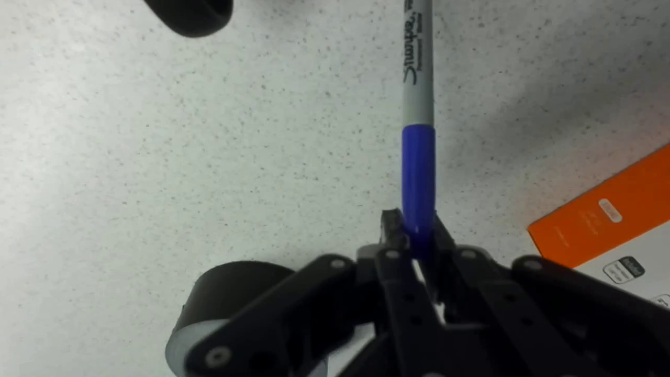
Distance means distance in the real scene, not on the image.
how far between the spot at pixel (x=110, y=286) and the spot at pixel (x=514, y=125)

31.1 centimetres or so.

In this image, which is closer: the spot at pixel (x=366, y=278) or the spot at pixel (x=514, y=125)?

I'd say the spot at pixel (x=366, y=278).

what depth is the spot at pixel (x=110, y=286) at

Approximately 30.4 centimetres.

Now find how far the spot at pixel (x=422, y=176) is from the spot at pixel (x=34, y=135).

I get 22.8 centimetres.

